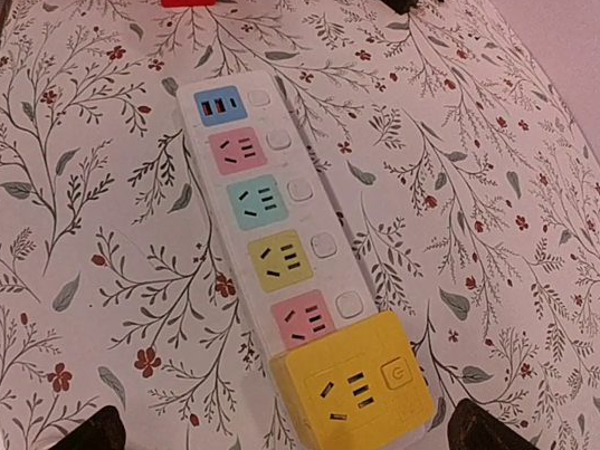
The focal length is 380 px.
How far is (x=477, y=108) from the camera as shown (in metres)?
0.384

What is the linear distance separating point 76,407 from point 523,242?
397 mm

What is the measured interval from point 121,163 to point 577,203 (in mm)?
480

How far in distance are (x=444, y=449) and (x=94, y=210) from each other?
0.315 m

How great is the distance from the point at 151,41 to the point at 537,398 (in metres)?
0.489

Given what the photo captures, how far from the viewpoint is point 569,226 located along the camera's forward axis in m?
0.354

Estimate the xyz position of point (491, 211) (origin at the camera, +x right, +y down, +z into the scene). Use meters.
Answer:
(0.181, -0.013, 0.331)

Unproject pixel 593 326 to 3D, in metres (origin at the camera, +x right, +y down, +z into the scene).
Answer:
(0.315, 0.105, 0.314)

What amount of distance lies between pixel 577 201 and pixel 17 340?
1.844 ft

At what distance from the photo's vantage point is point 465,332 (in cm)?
27.8

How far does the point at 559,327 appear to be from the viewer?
0.991ft

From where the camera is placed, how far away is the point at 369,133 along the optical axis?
0.331m

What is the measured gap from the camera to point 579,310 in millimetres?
315

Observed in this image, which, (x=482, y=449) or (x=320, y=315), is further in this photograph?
(x=320, y=315)

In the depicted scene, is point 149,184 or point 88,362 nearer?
point 88,362

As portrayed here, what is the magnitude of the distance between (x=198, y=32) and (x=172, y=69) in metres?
0.058

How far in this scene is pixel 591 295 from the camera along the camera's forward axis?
32.8 cm

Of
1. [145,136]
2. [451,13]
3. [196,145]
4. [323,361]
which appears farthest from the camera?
[451,13]

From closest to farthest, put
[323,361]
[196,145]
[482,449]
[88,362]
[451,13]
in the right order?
1. [482,449]
2. [323,361]
3. [88,362]
4. [196,145]
5. [451,13]

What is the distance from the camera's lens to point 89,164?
262 mm

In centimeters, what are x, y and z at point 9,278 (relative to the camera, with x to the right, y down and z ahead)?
(-20.7, 3.8, 21.6)

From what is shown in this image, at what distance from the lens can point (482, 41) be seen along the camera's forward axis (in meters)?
0.450

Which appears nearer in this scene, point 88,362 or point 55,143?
point 88,362
